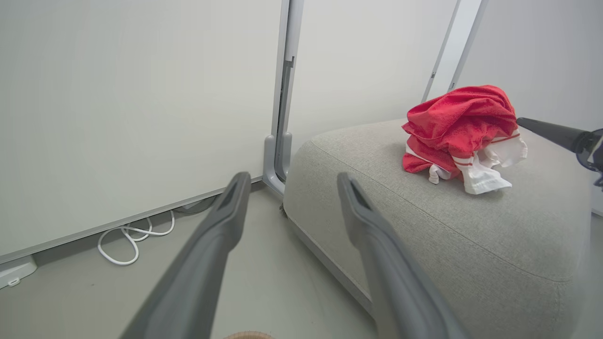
Grasp planning: width of the red cloth, in m?
Answer: 0.112m
The red cloth is how far from the camera, in m?
Answer: 0.380m
